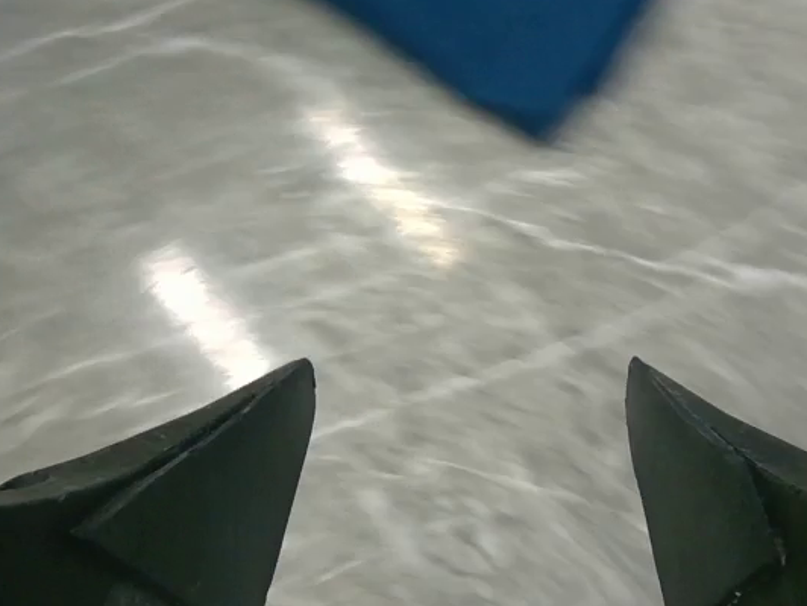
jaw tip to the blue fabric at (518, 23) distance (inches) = 10.9
